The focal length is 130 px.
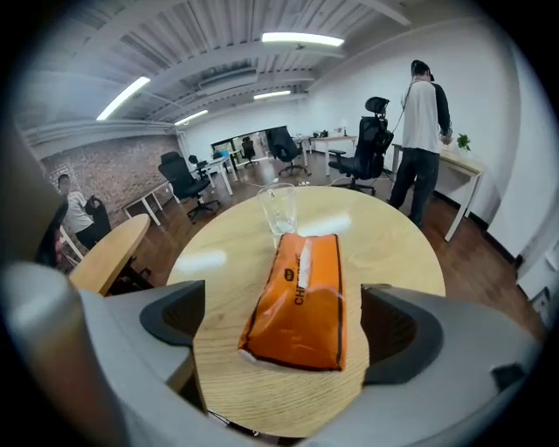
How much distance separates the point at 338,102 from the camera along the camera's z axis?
265.6 cm

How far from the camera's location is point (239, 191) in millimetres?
2686

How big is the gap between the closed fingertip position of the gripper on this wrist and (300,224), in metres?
0.213

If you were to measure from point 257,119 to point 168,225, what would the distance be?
15.907 feet

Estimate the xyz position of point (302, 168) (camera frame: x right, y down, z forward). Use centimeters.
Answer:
(59.2, -128.6, 322.4)

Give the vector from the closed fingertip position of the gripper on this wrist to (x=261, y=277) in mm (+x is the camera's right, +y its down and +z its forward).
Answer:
(-24, 46, 106)

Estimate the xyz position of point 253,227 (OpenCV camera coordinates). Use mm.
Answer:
(-68, 22, 342)

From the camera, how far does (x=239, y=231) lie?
33.9cm

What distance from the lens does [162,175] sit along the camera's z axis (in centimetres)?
335.9

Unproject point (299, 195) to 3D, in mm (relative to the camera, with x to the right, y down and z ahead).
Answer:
(64, -76, 425)

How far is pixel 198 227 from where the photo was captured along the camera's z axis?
1813 millimetres

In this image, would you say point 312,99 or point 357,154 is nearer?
point 357,154

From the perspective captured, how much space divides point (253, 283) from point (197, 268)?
14.8cm

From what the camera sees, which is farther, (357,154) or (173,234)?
(173,234)

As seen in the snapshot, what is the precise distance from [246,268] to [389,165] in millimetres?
3297

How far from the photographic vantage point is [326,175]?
259.3cm

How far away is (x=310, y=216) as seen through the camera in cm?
32.8

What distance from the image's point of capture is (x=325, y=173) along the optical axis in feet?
8.825

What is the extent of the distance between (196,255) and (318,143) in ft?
18.587

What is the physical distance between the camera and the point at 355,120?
2.461m

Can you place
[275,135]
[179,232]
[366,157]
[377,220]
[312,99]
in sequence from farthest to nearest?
[312,99] > [275,135] > [179,232] > [366,157] > [377,220]

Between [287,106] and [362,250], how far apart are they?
6.116 meters

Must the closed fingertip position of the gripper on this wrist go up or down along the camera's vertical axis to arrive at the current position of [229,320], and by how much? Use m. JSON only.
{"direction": "down", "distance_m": 0.096}

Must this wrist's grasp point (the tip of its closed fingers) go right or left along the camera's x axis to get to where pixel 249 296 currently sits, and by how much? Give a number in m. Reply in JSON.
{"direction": "left", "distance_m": 0.040}

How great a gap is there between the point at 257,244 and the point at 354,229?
8.41 inches

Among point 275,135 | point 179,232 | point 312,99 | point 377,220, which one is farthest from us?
point 312,99
